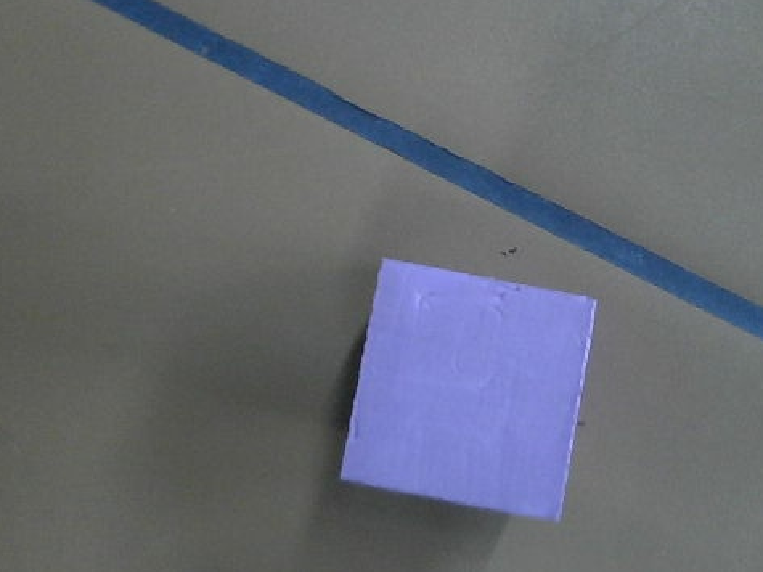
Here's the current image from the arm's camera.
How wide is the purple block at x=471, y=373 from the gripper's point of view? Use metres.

About 0.058 metres.

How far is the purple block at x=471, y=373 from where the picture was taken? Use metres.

About 0.199 metres.

